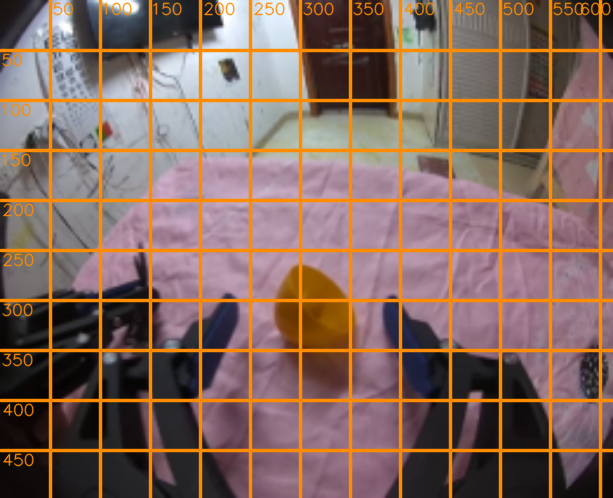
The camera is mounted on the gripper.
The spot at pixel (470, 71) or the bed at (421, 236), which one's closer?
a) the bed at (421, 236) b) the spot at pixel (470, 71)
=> a
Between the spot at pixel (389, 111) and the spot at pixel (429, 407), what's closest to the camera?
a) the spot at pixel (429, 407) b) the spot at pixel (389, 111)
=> a
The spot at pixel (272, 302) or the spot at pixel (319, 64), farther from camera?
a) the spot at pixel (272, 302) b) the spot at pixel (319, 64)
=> b
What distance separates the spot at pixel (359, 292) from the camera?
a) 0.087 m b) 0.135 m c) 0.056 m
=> b
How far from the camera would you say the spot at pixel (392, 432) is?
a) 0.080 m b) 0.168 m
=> a
